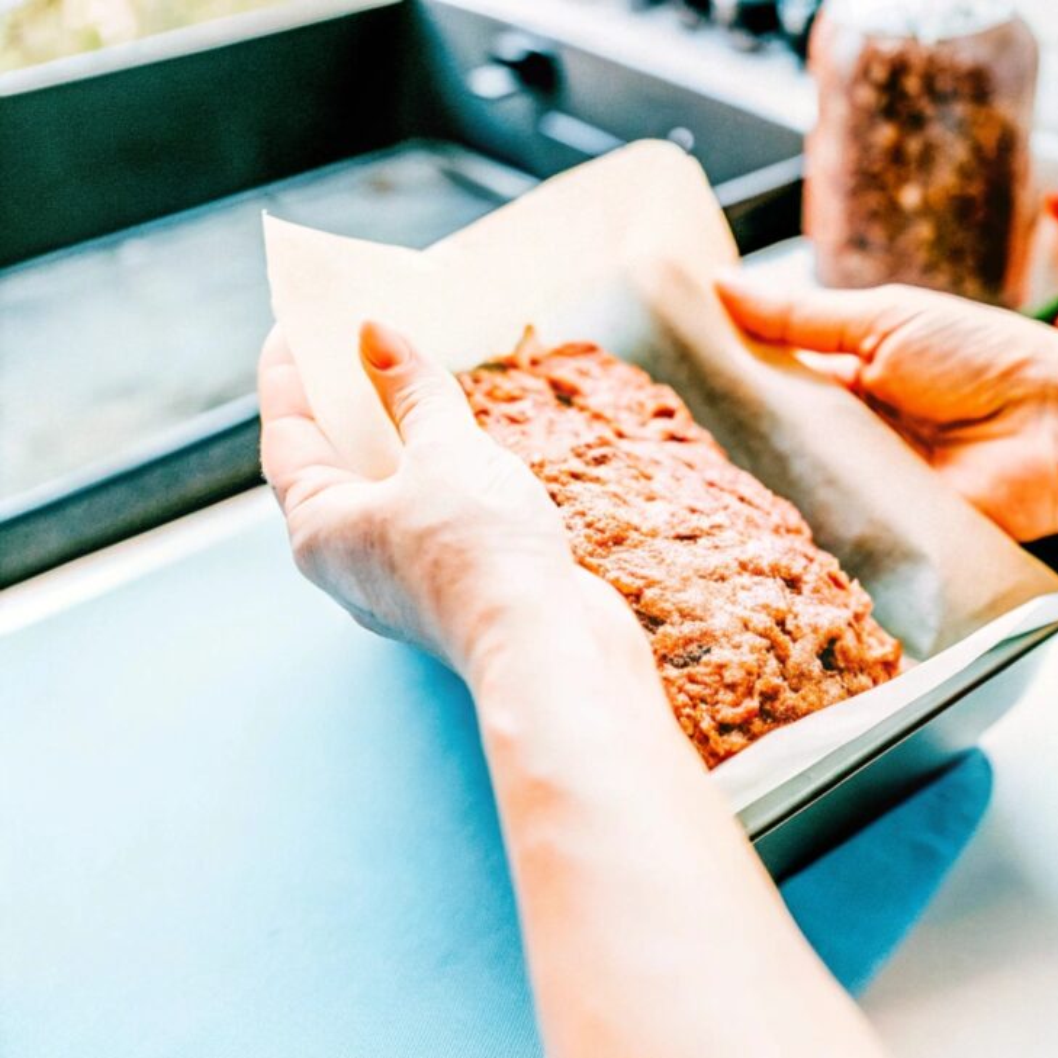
Q1. I want to know how far the baked loaf at (685, 546) is from the camera. [centimetres]
A1. ~54.0 cm

Q2. Camera-to-parchment paper at (675, 331) range (centimetres)?
A2. ~61.8 cm

Q3. How much distance lies between the parchment paper at (675, 331) and the baked loaf at (685, 546), point to point (centimetres)?
A3. ~11.3 cm

Q4. Is the spot at (405, 292) more distant from the camera than 40 cm? (yes/no)
A4. yes

